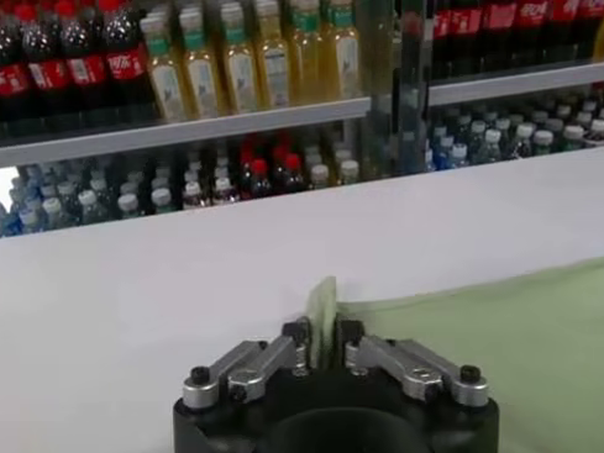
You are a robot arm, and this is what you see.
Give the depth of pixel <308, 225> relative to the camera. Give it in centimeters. 32.7 cm
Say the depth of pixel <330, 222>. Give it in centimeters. 32.6 cm
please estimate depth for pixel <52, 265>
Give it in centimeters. 30.7 cm
